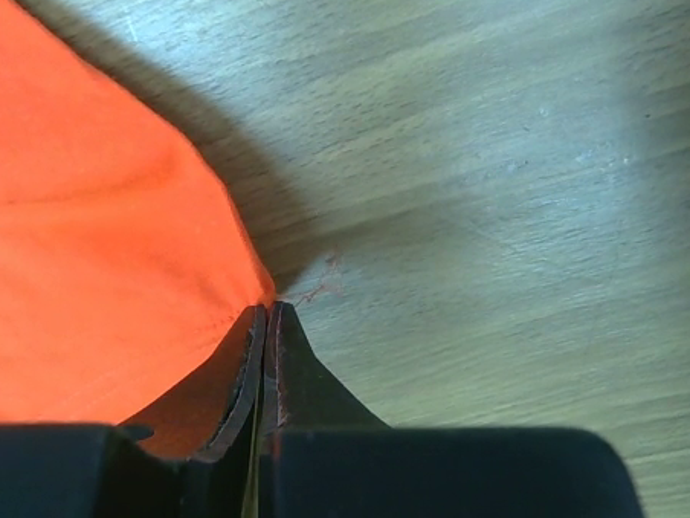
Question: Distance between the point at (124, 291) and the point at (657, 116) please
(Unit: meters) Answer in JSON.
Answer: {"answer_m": 0.153}

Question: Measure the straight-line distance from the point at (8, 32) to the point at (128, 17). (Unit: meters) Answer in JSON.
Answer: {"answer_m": 0.033}

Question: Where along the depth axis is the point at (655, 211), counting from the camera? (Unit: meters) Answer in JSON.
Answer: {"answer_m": 0.164}

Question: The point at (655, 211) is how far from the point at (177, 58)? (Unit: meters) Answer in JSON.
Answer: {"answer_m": 0.132}

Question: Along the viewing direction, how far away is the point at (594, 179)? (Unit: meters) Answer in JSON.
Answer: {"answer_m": 0.162}

